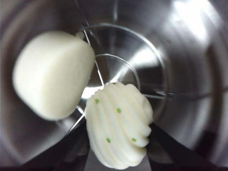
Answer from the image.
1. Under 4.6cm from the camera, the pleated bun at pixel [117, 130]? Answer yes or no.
No.
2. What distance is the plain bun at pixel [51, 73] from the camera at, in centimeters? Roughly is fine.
Around 10cm.
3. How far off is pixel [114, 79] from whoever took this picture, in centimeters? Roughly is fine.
Around 15cm.
